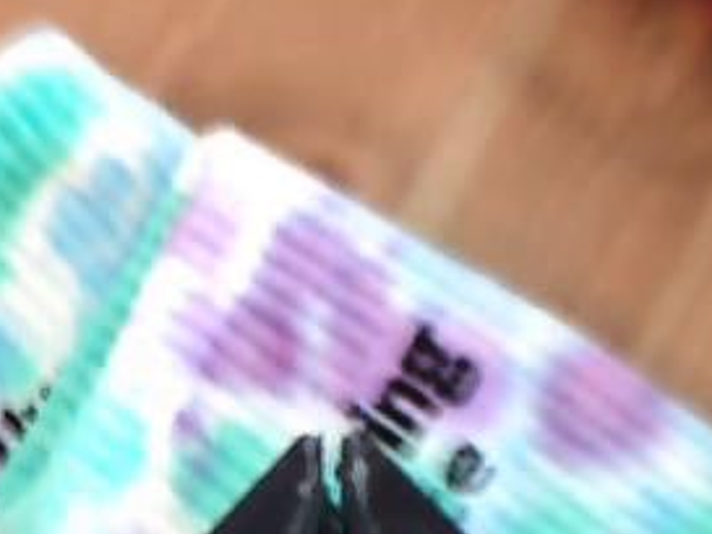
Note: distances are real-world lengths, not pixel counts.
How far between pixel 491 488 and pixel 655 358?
46 millimetres

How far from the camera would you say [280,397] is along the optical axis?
0.212 metres

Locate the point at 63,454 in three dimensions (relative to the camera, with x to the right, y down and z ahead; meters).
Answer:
(-0.052, 0.033, 0.209)

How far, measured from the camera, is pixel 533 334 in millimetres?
218

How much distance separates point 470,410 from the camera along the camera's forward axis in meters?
0.217

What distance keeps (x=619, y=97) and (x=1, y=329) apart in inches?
5.08

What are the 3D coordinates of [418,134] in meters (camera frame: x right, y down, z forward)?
(0.012, -0.026, 0.233)

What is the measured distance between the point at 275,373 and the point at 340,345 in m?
0.013

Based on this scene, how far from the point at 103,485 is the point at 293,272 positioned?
0.167 ft

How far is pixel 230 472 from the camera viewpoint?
212 mm

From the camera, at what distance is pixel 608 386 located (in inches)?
8.70

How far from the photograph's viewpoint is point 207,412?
0.211 meters

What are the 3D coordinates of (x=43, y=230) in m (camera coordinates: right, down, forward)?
(-0.057, -0.007, 0.211)

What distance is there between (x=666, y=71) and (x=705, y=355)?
58mm

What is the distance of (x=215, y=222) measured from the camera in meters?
0.211

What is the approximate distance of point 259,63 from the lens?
22.9cm

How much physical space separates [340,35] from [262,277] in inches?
2.11

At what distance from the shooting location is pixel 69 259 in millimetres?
211
